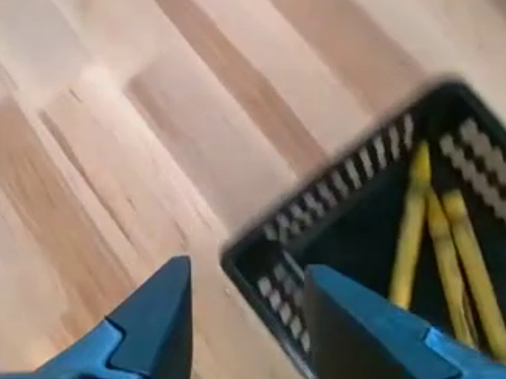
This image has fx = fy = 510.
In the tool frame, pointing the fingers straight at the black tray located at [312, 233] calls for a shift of 0.04 m to the right and 0.05 m down.
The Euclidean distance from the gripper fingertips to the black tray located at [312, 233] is 0.14 m.
